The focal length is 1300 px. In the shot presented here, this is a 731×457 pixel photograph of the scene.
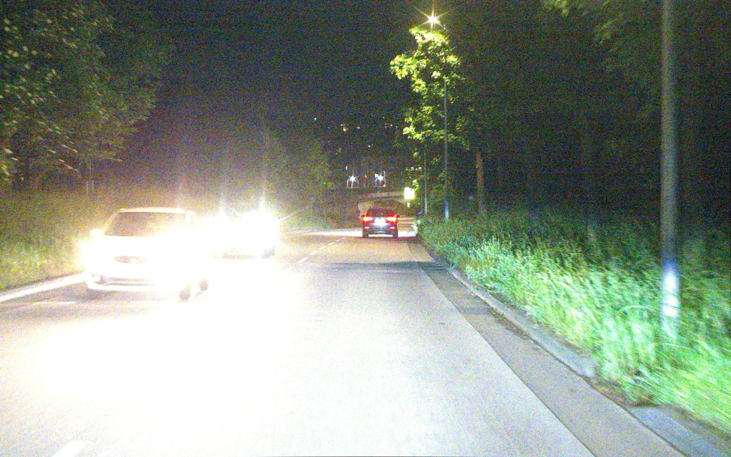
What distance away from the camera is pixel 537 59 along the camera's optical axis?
24528 mm

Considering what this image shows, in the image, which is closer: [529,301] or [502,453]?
[502,453]

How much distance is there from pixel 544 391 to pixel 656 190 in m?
39.8

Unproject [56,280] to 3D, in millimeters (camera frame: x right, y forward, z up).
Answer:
(-5437, 23117, -1006)

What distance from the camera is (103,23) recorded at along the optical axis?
2920 centimetres

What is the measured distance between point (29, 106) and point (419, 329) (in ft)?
46.0

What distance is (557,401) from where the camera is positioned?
10304 mm

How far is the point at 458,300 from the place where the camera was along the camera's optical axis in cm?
2121

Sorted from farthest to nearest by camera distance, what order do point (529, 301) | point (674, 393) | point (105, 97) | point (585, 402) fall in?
point (105, 97) > point (529, 301) > point (585, 402) > point (674, 393)

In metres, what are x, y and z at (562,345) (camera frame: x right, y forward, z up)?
(2.07, 13.51, -1.25)

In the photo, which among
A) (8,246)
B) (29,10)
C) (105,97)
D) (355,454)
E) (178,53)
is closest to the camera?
(355,454)

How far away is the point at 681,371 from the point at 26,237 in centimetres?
1920

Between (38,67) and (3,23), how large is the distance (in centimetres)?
116

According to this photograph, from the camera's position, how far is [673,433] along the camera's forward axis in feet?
27.7

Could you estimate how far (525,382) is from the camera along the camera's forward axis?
37.8ft

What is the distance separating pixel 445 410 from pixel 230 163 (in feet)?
196

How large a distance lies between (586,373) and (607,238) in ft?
46.0

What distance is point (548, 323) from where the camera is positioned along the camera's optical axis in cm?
1540

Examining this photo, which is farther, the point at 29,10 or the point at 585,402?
the point at 29,10

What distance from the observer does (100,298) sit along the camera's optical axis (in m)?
20.8

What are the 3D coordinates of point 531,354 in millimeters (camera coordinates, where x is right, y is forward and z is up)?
(1768, 13671, -1362)

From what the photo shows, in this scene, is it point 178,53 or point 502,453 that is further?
point 178,53

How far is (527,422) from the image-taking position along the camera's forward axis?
9302 millimetres
